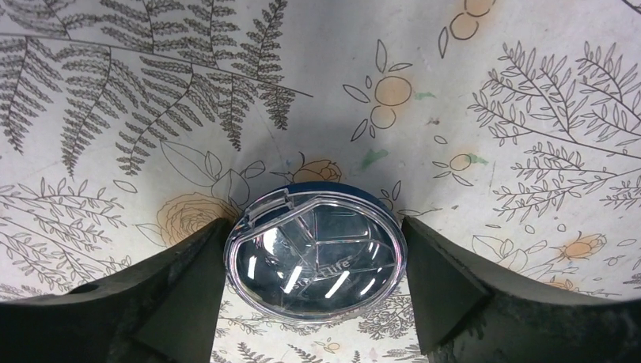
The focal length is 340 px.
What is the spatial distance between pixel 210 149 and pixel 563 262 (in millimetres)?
182

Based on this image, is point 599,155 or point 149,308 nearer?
point 149,308

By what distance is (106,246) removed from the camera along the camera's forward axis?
15.4 centimetres

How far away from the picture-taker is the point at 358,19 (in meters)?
0.106

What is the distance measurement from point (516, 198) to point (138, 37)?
0.518ft

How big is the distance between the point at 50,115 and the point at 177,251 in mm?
69

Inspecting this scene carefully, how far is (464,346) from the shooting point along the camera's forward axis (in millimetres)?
84

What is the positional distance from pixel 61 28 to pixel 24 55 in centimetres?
1.6

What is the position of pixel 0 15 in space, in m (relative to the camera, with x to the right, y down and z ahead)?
(-0.095, -0.049, 0.100)

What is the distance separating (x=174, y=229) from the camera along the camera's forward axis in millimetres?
150

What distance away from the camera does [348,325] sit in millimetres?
198

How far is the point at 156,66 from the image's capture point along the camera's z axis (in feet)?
0.363

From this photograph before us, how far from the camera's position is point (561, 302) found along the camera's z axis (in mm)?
56

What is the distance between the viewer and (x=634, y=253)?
0.174m

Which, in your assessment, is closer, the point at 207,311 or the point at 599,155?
the point at 207,311

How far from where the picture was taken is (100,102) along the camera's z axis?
0.116 m

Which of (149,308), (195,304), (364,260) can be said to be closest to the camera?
(149,308)

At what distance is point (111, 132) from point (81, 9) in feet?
0.133

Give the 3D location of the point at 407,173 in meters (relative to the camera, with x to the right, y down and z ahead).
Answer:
(0.035, -0.003, 0.139)

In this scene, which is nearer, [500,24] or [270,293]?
[500,24]

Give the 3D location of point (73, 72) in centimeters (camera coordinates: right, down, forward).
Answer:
(-8.1, -3.6, 11.0)

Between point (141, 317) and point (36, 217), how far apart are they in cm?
10.9

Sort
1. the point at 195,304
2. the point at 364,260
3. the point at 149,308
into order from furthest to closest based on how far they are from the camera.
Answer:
the point at 364,260
the point at 195,304
the point at 149,308
